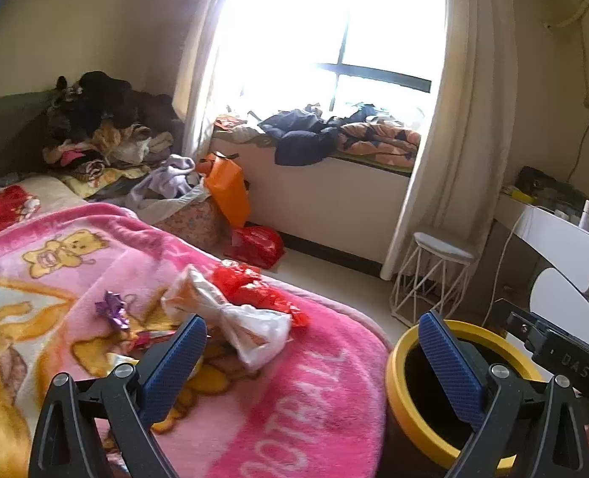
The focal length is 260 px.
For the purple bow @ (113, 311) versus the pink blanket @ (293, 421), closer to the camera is the pink blanket.
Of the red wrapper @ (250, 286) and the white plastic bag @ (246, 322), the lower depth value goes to the white plastic bag.
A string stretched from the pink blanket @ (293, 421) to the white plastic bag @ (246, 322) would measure 4.5 inches.
